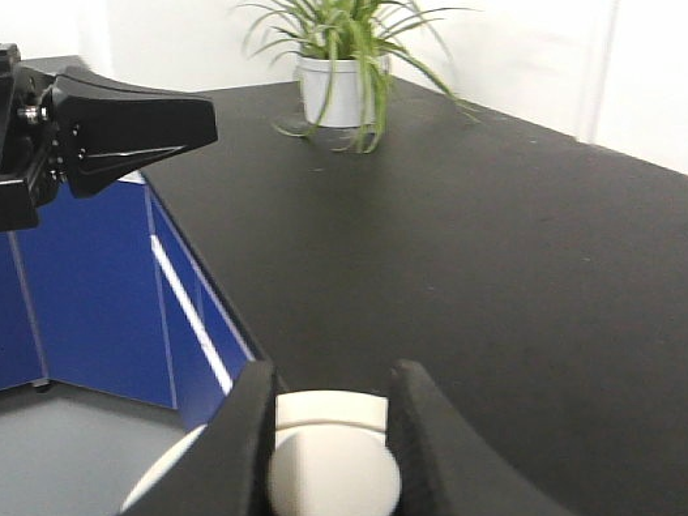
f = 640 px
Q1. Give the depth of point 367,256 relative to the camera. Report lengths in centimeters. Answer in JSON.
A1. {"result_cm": 77}

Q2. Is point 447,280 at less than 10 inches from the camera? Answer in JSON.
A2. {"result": false}

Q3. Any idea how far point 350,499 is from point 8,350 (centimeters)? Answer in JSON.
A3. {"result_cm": 168}

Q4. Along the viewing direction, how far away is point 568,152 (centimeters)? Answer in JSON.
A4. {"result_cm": 112}

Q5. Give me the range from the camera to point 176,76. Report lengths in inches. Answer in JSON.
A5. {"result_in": 58}

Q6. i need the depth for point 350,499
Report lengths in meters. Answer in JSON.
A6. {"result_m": 0.09}

